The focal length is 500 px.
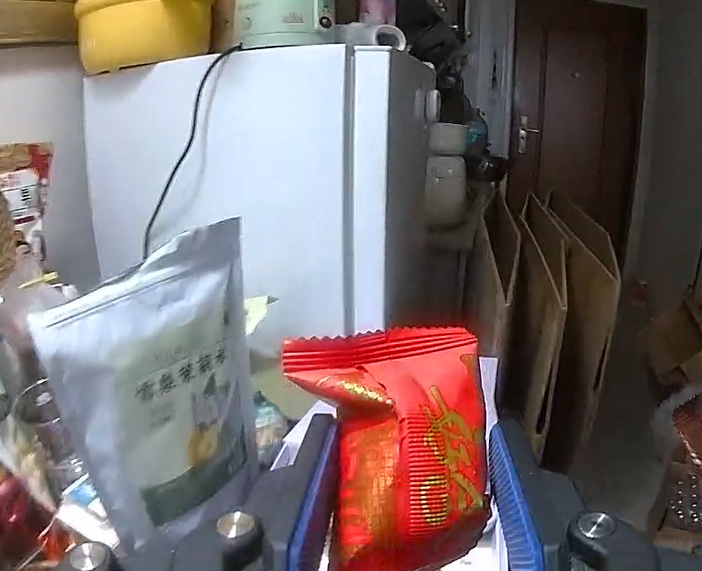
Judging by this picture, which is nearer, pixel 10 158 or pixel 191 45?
pixel 10 158

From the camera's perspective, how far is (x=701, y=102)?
2119 mm

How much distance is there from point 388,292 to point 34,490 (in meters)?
0.503

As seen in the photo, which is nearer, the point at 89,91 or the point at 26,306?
the point at 26,306

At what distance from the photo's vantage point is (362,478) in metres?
0.105

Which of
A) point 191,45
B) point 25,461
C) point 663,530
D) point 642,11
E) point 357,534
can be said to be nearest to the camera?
point 357,534

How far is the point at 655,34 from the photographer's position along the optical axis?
257.7 centimetres

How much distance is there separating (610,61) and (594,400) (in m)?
2.950

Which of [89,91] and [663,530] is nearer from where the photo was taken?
[89,91]

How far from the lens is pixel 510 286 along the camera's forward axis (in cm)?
69.0

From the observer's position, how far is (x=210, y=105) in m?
0.640

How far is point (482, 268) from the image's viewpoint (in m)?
0.941

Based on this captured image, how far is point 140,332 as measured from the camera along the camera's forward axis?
34.1 cm

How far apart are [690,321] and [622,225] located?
1.799m

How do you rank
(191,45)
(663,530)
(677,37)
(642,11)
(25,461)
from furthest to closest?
(642,11) → (677,37) → (663,530) → (191,45) → (25,461)

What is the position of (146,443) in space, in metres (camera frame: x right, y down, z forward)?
(-0.160, 0.119, 0.351)

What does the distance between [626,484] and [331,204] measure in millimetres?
1389

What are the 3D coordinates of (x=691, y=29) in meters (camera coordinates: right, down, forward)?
(1.896, -1.507, 2.110)

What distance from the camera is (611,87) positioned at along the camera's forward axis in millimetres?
2861

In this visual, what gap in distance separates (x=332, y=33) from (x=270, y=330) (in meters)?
0.430

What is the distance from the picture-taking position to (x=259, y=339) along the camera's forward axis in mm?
745

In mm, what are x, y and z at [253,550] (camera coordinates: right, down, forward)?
(-18, 44, 76)

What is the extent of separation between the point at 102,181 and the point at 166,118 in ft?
0.551
